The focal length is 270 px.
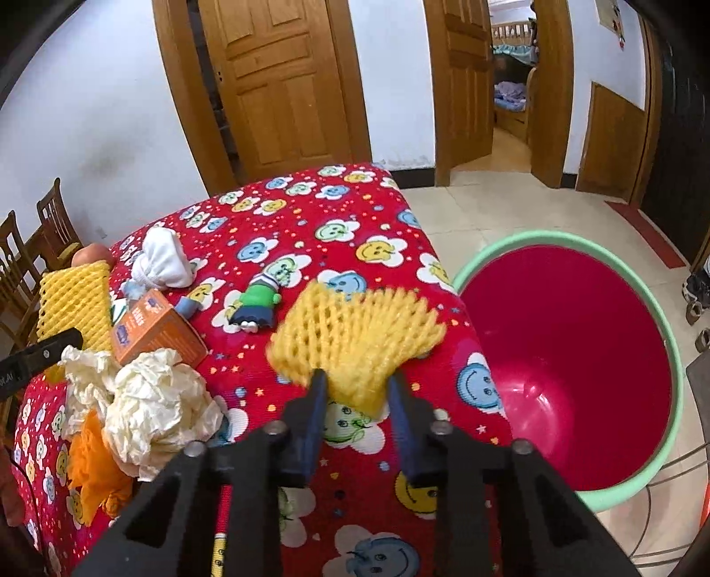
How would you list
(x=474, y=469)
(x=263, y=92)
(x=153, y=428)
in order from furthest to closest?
(x=263, y=92), (x=153, y=428), (x=474, y=469)

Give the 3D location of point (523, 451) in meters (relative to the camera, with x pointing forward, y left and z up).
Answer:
(0.063, -0.051, -0.043)

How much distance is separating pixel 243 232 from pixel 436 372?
0.228 meters

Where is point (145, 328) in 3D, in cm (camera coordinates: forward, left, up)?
(11.8, 11.6, -1.1)

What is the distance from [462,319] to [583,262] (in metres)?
0.184

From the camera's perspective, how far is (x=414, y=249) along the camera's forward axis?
196 millimetres

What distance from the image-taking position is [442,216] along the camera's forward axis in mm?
1232

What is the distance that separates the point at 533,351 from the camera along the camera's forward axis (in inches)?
12.15

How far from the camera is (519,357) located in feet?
1.077

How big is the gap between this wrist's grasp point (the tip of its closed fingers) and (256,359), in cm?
6.3

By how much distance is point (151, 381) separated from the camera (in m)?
0.087

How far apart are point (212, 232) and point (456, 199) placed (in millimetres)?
1374

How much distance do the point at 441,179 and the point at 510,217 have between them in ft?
1.524

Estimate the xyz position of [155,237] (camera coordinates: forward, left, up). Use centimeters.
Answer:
(18.2, 17.2, 6.1)

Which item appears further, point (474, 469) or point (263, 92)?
point (263, 92)

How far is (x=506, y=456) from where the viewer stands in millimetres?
66

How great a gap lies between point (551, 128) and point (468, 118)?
0.607 m

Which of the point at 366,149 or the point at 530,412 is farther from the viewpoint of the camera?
the point at 366,149

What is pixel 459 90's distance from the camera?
1.243m

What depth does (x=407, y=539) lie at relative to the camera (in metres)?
0.080

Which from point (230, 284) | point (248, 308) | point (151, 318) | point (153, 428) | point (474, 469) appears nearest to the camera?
point (474, 469)

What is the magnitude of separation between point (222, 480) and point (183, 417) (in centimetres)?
5.0

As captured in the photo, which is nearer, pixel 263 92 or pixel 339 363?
pixel 339 363

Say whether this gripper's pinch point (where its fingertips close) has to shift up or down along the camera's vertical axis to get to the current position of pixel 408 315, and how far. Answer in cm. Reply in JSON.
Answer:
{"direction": "up", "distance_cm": 3.3}

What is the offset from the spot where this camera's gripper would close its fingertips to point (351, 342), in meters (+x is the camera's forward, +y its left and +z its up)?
(0.001, 0.003, 0.020)

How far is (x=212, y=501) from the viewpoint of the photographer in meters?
0.056

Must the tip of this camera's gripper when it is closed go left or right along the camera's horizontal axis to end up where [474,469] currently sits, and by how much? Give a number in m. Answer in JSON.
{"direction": "right", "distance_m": 0.031}
